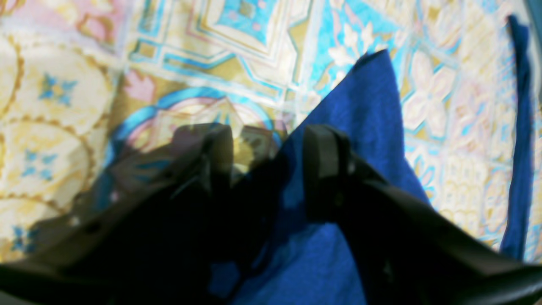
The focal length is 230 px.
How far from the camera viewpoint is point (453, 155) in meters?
0.219

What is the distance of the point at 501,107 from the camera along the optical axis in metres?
0.266

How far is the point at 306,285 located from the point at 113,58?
0.485 ft

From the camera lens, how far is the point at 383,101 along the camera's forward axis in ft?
0.536

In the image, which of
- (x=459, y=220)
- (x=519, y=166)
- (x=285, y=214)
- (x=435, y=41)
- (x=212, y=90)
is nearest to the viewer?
(x=212, y=90)

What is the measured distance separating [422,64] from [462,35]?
72 mm

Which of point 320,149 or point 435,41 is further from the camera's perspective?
point 435,41

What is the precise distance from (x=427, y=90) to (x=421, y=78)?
0.041 ft

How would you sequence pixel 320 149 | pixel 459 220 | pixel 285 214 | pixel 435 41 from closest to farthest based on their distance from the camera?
1. pixel 320 149
2. pixel 285 214
3. pixel 435 41
4. pixel 459 220

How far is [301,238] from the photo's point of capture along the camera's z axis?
0.445 feet

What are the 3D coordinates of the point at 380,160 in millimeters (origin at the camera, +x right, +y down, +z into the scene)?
(71, 4, 156)

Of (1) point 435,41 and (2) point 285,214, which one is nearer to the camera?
(2) point 285,214

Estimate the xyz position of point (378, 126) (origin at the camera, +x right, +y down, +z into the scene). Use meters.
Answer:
(0.071, -0.020, 0.158)

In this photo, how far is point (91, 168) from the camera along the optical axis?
0.287 ft

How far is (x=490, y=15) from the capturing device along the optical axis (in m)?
0.239

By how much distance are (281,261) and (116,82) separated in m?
0.119

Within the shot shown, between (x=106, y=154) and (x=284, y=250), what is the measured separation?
0.326 ft

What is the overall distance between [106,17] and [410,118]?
0.652 ft

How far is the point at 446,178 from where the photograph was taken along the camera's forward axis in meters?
0.215

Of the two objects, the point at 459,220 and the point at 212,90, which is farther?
the point at 459,220

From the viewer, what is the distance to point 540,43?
31.4cm

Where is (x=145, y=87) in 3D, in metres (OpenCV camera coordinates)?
(-0.054, -0.028, 0.095)

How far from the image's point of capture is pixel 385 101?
164 millimetres
